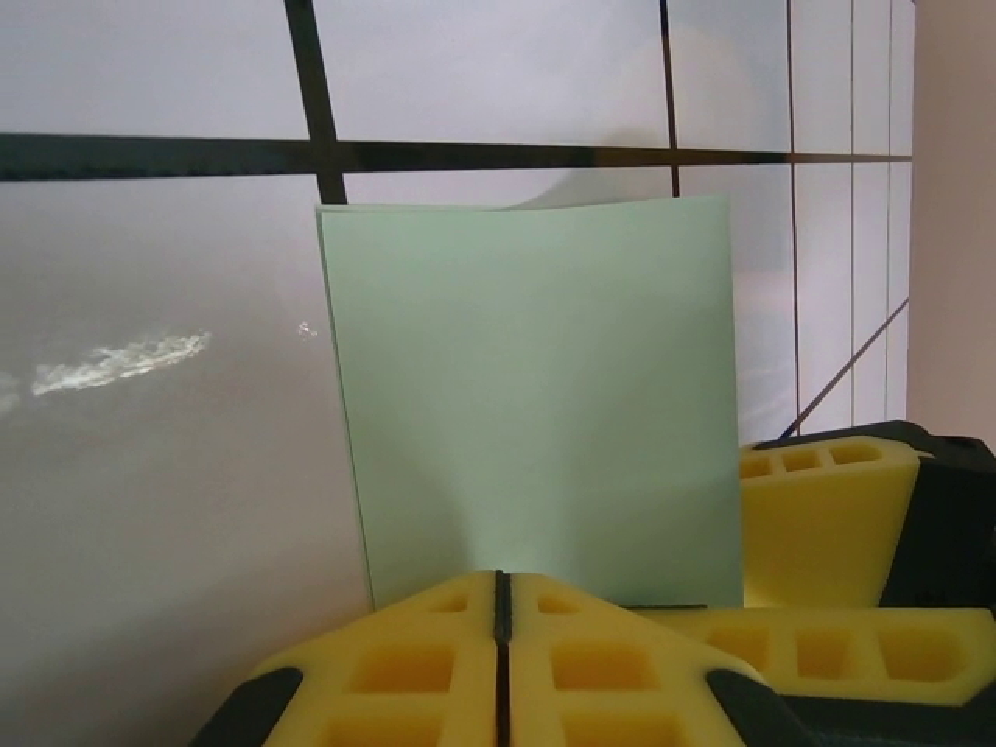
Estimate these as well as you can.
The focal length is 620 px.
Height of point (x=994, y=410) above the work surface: 5.2 centimeters
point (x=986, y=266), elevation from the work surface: 4.2 centimeters
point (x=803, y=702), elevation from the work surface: 4.7 centimeters
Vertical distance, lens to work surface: 6.7 centimeters
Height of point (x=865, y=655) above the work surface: 5.2 centimeters
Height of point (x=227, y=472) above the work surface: 0.0 centimeters
